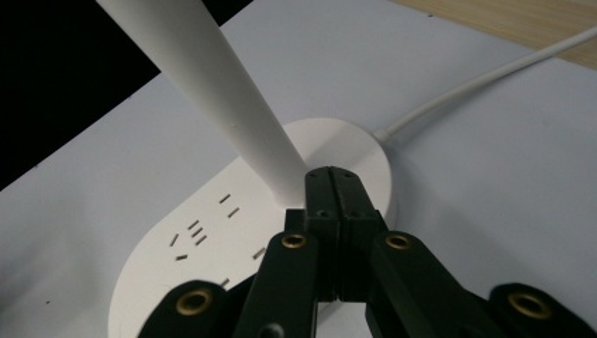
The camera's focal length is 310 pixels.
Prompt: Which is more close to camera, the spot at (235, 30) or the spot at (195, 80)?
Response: spot at (195, 80)

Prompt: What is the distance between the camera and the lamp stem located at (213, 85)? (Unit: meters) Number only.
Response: 0.096

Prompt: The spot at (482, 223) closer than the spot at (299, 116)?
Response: Yep.

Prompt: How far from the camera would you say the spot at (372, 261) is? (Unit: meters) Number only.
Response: 0.069

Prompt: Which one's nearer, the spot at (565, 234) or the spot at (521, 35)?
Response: spot at (565, 234)

